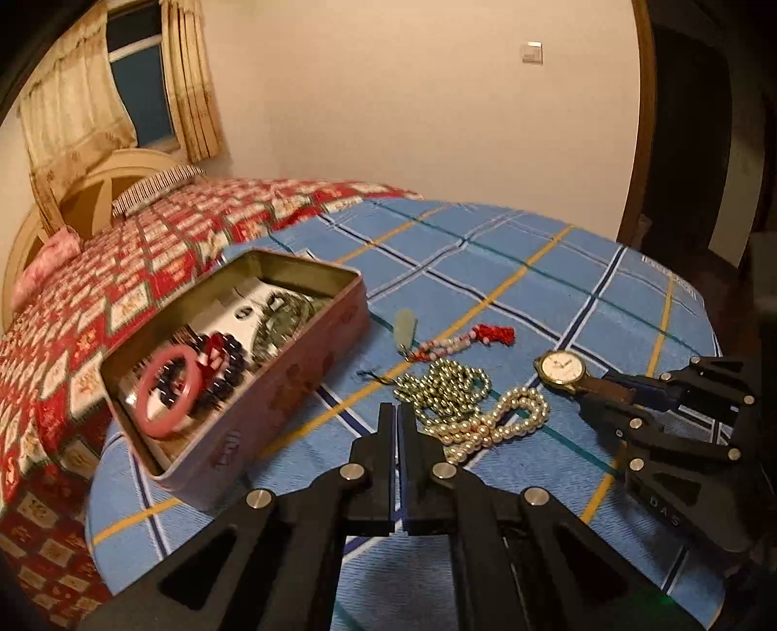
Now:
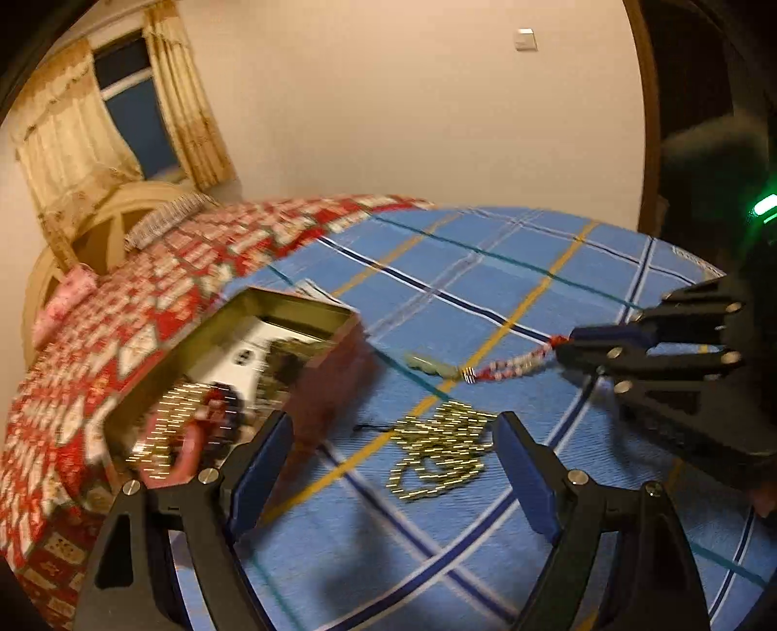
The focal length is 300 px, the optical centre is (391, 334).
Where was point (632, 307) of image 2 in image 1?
[597, 299]
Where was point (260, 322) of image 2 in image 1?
[260, 282]
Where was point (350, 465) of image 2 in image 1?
[346, 405]
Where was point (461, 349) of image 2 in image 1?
[444, 317]
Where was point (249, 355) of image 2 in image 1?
[249, 311]
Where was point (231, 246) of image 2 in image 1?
[227, 216]
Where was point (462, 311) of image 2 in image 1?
[447, 287]
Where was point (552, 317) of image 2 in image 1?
[525, 299]
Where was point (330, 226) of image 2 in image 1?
[326, 206]
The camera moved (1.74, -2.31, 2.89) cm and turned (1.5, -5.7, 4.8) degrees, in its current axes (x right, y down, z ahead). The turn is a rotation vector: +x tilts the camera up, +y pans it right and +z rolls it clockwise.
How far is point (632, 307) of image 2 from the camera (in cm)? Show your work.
Match in image 1: (597, 299)
Lens distortion: too large to triangulate
Depth by eye ≈ 18.5 cm
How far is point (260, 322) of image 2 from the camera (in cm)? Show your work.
Match in image 1: (260, 282)
Lens distortion: too large to triangulate
Depth by eye ≈ 27.7 cm
